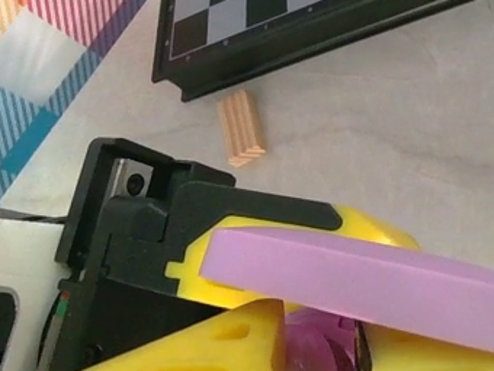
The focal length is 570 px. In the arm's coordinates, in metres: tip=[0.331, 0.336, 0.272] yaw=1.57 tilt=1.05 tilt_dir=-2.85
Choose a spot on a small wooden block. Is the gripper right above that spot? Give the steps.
Small wooden block: at (240, 128)
Where the gripper would land: (322, 332)
Error right in the image ~ -0.193 m
Error up in the image ~ 0.207 m
Image right, in the arm's axes = (cos(yaw), sin(yaw)) = (cos(1.57), sin(1.57)) = (0.001, 1.000)
Image up, in the arm's axes = (-sin(yaw), cos(yaw)) = (-1.000, 0.001)
Move = error right * image right + error up * image up = -0.193 * (0.001, 1.000) + 0.207 * (-1.000, 0.001) = (-0.207, -0.193) m
New position = tip + move = (0.331, 0.336) + (-0.207, -0.193) = (0.124, 0.143) m
Distance to move = sqrt((-0.207)**2 + (-0.193)**2) = 0.283 m
Lined up (within 0.02 m)? 0.283 >= 0.02, so no
